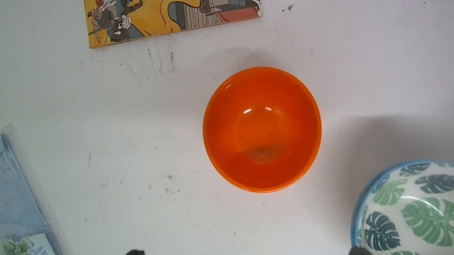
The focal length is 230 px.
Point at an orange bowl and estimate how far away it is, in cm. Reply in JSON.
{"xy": [262, 124], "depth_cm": 25.9}
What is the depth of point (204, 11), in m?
0.29
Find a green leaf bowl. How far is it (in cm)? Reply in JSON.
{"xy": [435, 222], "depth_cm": 21.8}
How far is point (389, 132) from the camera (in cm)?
25.6
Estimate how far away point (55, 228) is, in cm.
27.9
